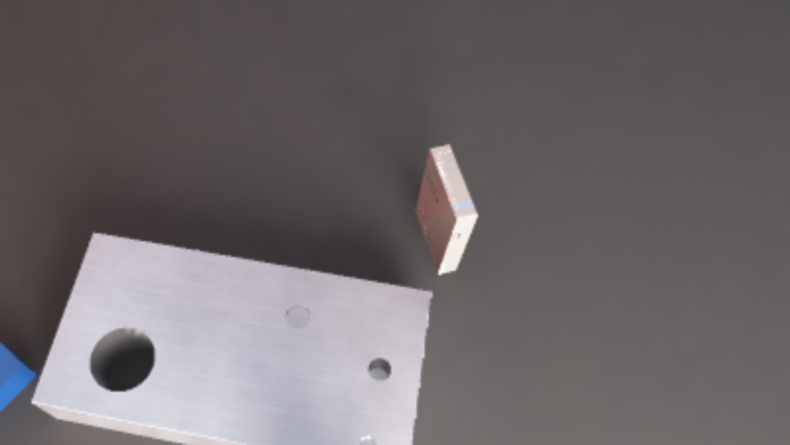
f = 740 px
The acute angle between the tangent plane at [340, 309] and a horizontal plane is 0°.
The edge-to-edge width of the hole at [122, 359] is 0.04 m.
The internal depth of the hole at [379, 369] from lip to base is 0.02 m.
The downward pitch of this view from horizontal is 64°.
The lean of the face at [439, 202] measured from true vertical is 1°.
